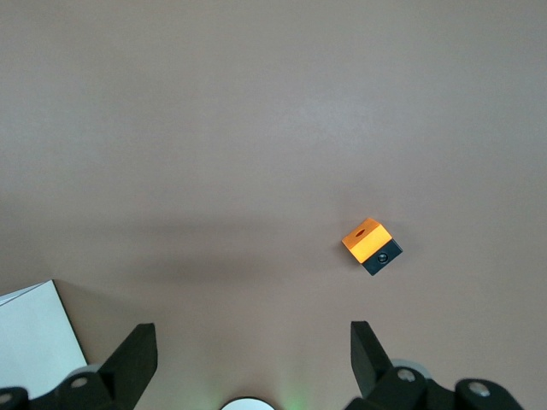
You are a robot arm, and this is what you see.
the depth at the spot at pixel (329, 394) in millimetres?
703 mm
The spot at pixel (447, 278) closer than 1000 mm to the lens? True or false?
True
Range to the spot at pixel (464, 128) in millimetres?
623 mm
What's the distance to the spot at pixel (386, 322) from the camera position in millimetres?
679 mm
